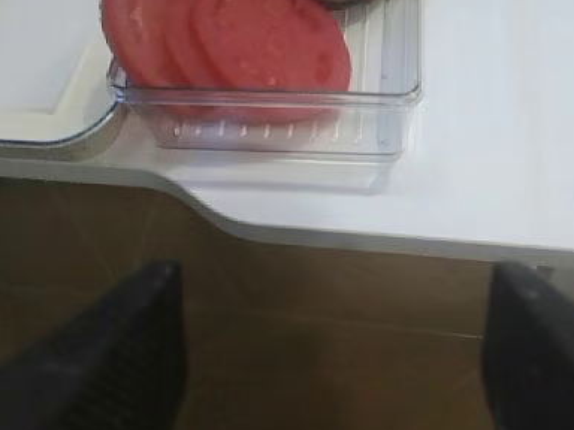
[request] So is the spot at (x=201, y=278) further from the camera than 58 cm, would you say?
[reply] Yes.
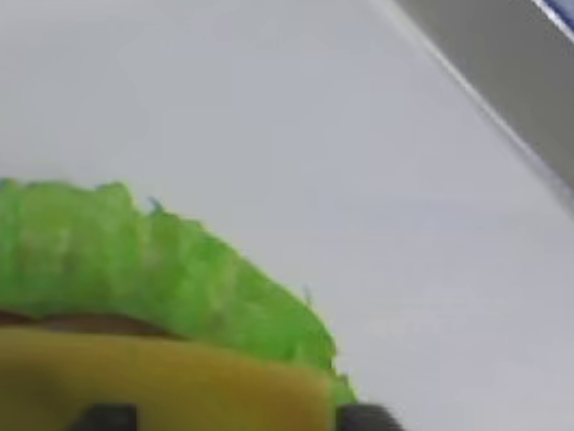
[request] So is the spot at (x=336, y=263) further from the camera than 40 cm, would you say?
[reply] No.
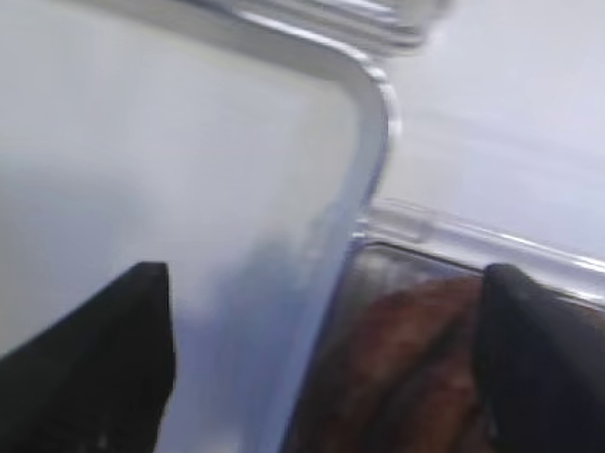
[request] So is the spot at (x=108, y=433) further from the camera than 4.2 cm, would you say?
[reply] Yes.
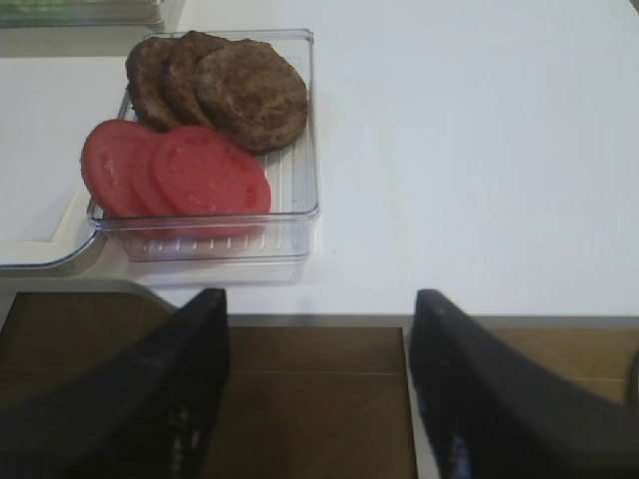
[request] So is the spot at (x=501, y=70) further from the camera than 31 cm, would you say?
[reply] Yes.
